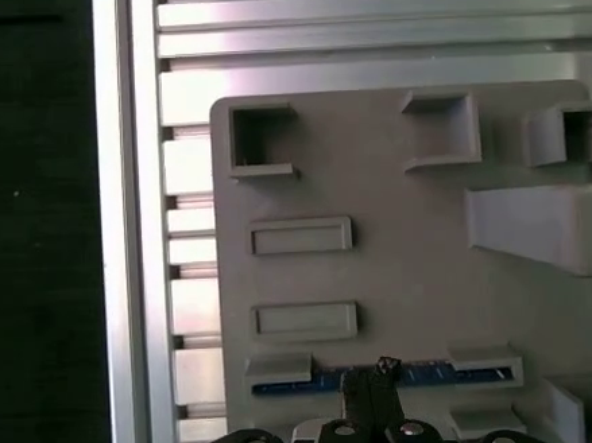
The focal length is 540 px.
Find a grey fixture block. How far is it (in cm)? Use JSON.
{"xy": [589, 229], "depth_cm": 16.2}
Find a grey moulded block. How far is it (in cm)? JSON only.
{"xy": [569, 132], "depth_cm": 29.3}
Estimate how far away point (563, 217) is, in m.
0.166
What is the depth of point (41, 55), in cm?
113.5
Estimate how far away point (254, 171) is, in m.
0.260
